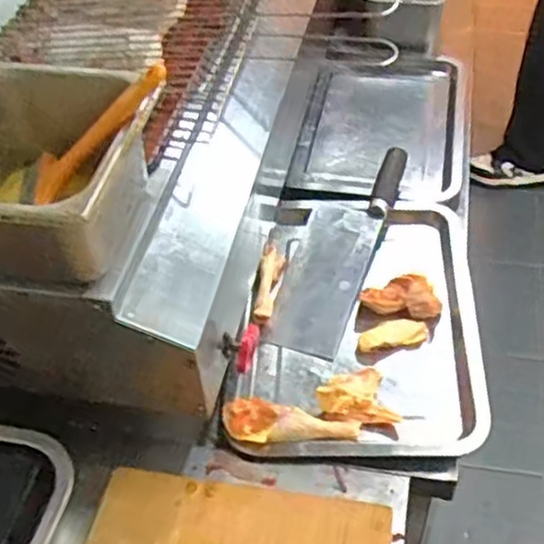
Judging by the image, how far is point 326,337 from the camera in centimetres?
79.8

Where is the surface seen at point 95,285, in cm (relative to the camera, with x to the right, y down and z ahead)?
(-13.2, 1.0, 57.2)

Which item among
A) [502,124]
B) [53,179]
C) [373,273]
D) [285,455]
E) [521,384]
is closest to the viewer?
[53,179]

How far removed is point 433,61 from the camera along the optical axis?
113.4cm

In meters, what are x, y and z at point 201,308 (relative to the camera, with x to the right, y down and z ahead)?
(-0.058, 0.030, 0.620)

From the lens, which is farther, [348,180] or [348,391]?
[348,180]

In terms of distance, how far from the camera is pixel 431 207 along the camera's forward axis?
906 millimetres

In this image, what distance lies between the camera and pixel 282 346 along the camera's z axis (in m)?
0.80

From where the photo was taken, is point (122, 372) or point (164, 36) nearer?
point (122, 372)

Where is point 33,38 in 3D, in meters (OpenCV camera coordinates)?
(-0.238, -0.235, 0.761)

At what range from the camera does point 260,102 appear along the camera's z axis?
794mm

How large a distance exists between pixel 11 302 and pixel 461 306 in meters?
0.49

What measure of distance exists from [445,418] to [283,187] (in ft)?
1.21

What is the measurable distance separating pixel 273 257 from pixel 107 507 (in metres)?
0.33

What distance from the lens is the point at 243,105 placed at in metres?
0.79

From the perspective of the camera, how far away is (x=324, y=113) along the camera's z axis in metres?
1.07

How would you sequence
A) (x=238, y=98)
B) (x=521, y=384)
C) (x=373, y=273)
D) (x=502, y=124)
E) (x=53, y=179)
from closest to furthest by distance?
(x=53, y=179) < (x=238, y=98) < (x=373, y=273) < (x=521, y=384) < (x=502, y=124)

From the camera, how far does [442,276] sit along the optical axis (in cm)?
85.8

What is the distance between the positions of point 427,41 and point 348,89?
181mm

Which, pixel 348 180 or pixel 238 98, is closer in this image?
pixel 238 98

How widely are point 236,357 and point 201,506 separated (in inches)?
5.24

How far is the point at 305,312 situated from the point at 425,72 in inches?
19.88

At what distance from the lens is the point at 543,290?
1756 mm
